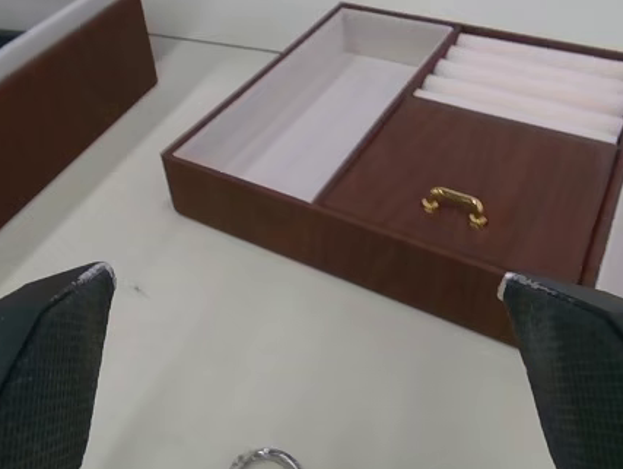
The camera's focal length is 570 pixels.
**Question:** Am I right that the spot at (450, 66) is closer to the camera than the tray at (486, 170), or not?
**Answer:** No

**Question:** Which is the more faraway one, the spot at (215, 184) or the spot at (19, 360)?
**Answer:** The spot at (215, 184)

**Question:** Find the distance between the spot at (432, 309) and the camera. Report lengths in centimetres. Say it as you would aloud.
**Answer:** Twenty centimetres

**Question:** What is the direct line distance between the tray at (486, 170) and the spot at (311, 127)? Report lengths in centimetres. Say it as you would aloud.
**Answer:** Nine centimetres

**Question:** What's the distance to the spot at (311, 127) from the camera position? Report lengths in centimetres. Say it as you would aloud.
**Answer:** Twenty-six centimetres

